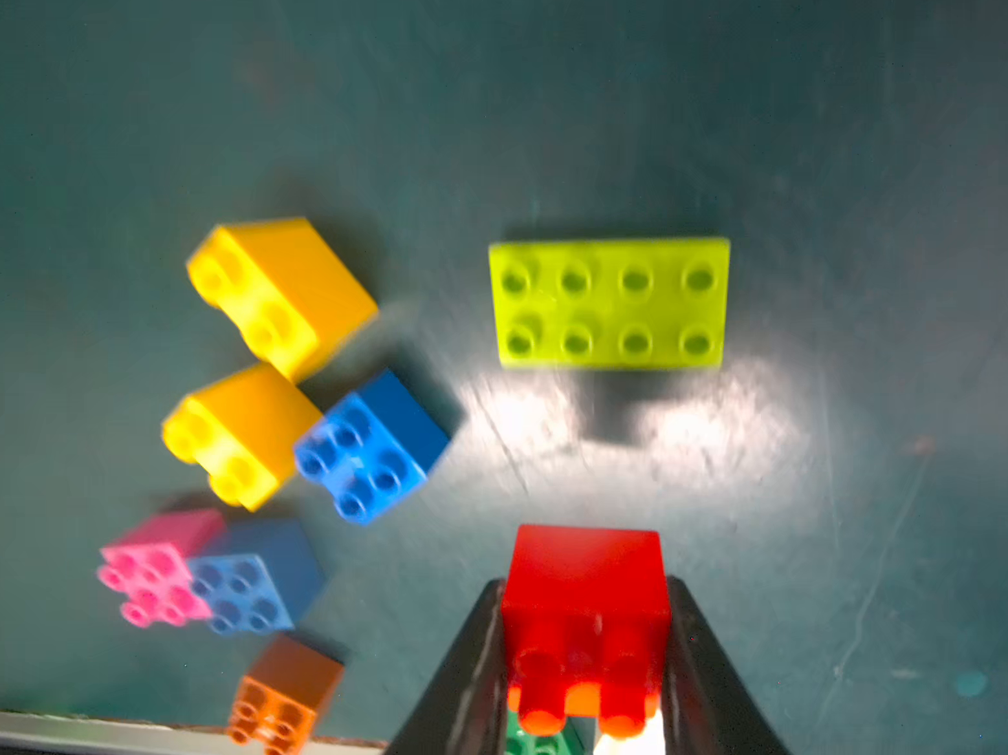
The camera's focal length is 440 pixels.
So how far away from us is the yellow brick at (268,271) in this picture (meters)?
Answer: about 0.114 m
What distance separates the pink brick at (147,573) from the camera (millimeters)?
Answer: about 162 mm
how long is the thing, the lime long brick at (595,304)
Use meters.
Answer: about 0.061 m
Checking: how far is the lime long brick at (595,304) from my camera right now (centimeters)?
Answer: about 11.6 cm
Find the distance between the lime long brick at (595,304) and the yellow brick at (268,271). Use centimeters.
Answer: about 8.6 cm
